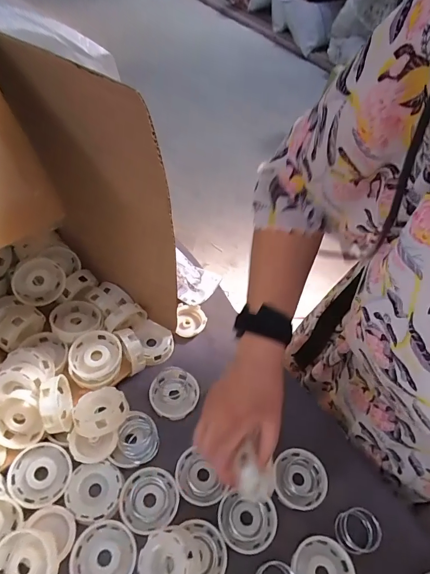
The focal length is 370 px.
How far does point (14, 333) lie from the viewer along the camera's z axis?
44.0 centimetres

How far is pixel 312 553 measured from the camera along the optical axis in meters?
0.39

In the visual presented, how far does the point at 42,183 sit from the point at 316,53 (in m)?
1.02

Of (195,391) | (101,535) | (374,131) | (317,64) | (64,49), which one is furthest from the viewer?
(317,64)

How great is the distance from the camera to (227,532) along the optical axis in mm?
389

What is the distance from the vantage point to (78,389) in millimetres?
451

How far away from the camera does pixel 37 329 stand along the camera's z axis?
0.47 m

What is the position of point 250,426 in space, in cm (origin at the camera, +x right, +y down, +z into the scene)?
(3.2, 12.5, 33.5)

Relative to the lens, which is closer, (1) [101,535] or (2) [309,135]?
(2) [309,135]

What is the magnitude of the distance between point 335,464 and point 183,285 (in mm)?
326

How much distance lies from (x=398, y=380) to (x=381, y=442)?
0.20m

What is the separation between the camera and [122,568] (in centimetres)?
36.6

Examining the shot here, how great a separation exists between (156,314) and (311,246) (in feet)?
0.77

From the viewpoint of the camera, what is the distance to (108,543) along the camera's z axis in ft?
1.23

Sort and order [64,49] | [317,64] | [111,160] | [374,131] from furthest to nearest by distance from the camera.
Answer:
[317,64] → [64,49] → [111,160] → [374,131]

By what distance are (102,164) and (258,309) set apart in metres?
0.20

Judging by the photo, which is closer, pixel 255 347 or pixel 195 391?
pixel 255 347

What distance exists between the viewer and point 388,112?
21.7cm

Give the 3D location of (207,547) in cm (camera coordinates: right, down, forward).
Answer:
(-0.7, 26.4, 37.9)

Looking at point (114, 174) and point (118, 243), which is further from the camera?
point (118, 243)

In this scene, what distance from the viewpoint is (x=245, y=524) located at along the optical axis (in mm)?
394

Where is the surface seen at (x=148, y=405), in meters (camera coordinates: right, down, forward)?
(-0.083, 0.148, 0.467)

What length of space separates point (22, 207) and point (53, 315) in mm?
180
